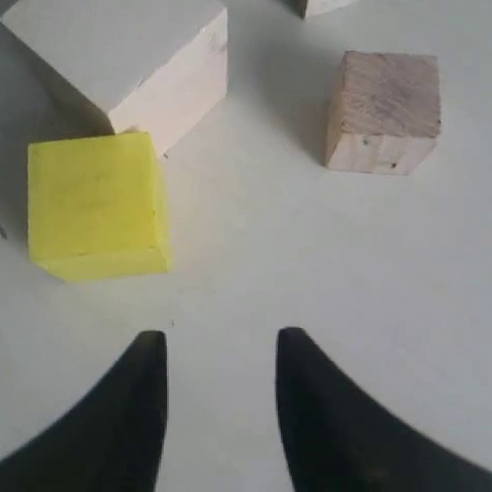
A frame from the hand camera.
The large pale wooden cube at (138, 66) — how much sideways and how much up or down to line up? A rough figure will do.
4 cm left and 6 cm up, then it's aligned.
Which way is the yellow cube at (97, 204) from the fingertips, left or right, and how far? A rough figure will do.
Estimate: 5 cm left.
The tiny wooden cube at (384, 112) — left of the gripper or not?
Nope
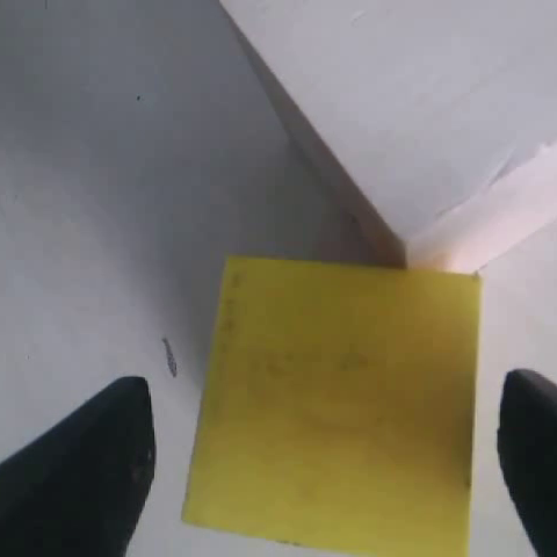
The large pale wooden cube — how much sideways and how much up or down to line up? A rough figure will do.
3 cm right and 6 cm up, then it's aligned.
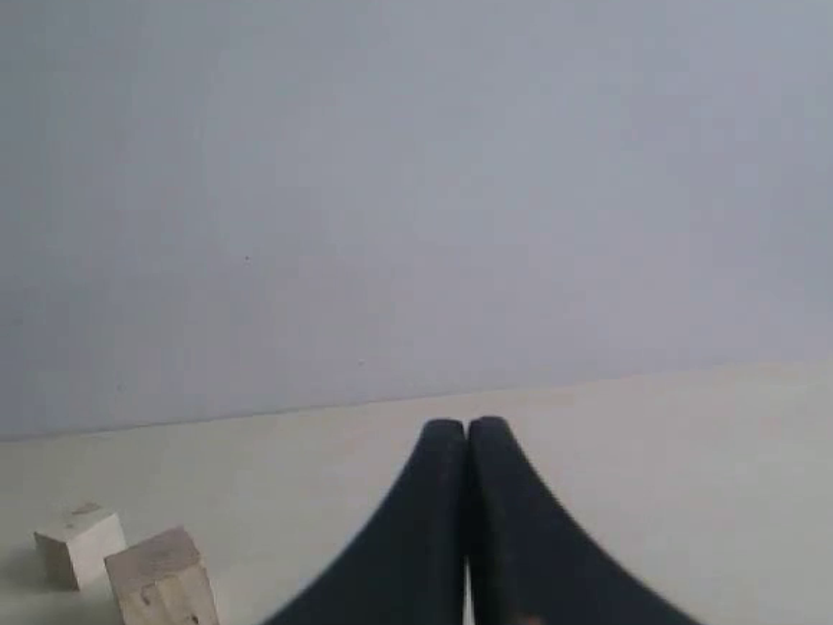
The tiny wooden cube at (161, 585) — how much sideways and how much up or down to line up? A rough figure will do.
17 cm left and 24 cm down, then it's aligned.
